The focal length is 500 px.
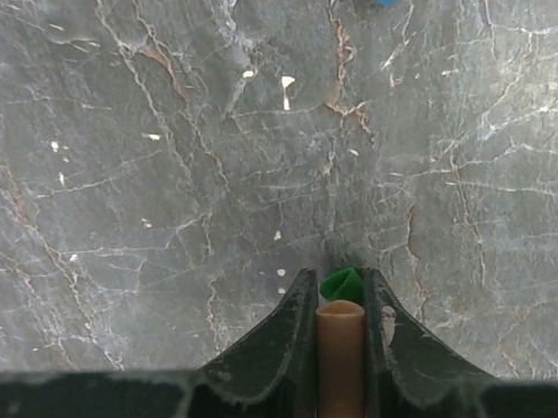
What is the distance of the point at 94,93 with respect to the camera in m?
0.14

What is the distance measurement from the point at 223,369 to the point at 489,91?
0.09 meters

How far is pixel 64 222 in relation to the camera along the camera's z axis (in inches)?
6.72

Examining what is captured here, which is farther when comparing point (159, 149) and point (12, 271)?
point (12, 271)

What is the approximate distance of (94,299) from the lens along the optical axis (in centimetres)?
18.5

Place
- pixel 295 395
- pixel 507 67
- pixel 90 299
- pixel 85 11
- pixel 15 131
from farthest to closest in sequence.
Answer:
pixel 90 299
pixel 15 131
pixel 85 11
pixel 507 67
pixel 295 395

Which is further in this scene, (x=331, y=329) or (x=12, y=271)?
(x=12, y=271)

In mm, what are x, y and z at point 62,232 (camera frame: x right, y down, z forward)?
(-70, 8, 173)

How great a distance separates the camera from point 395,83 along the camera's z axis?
0.12 m

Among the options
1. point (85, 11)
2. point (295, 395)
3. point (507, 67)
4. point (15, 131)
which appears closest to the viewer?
point (295, 395)

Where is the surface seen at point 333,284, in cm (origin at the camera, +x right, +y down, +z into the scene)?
(1.7, 2.3, 14.8)

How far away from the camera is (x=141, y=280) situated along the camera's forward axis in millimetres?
175

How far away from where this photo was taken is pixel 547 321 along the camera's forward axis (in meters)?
0.14

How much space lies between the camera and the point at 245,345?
91 millimetres

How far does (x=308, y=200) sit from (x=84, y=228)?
76 millimetres

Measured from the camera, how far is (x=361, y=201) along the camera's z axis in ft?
0.46

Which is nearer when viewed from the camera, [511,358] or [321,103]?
[321,103]

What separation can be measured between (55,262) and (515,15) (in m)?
0.16

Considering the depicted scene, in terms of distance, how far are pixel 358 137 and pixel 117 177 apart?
7.5cm

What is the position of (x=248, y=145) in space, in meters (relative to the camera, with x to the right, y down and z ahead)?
(-0.008, -0.018, 0.141)

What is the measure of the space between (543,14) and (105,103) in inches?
4.57

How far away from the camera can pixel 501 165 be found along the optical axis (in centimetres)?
12.4

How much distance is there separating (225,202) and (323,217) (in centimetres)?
2.9
